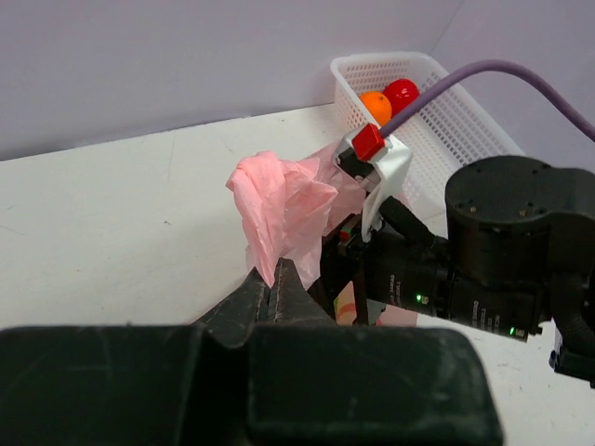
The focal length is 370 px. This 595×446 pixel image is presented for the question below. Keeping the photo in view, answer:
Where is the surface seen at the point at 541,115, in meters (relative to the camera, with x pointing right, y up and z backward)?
(0.443, 0.196, -0.637)

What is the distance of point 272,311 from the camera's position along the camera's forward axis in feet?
0.301

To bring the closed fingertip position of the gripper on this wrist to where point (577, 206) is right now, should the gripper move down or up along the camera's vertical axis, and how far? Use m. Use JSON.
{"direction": "up", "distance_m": 0.026}

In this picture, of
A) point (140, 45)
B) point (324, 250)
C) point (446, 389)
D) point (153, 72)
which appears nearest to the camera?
point (446, 389)

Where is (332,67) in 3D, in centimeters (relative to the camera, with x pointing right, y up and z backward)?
(7.4, 28.1, -64.2)

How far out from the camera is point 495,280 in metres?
0.209

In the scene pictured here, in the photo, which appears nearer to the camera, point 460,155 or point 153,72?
point 153,72

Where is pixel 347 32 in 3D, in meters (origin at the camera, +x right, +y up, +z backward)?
(0.098, 0.334, -0.626)

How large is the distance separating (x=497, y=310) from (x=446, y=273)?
37 millimetres

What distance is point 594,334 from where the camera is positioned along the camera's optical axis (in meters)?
0.194

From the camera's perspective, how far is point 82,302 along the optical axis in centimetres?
43.4

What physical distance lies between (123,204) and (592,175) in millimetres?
512

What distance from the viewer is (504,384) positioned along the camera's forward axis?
1.683 ft

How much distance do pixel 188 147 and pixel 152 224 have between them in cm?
15.7

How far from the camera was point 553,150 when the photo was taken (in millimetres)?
636

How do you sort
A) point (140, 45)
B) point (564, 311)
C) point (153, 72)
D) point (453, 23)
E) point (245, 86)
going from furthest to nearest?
1. point (453, 23)
2. point (245, 86)
3. point (153, 72)
4. point (140, 45)
5. point (564, 311)

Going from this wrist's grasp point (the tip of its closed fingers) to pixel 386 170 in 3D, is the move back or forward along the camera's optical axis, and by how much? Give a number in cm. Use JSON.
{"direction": "forward", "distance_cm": 9.3}

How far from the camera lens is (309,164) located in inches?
5.26

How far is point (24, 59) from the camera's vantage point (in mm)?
425

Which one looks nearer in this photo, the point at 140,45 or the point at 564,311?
the point at 564,311

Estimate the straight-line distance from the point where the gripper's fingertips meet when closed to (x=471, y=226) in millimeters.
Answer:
109

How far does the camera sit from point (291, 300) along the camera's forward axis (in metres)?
0.099

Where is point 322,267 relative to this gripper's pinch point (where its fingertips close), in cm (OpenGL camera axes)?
(2.7, -1.1, -10.2)

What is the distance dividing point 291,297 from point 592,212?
0.516 feet

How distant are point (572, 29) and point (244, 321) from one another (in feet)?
2.443

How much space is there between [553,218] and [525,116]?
0.604 m

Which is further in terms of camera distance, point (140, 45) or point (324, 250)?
point (140, 45)
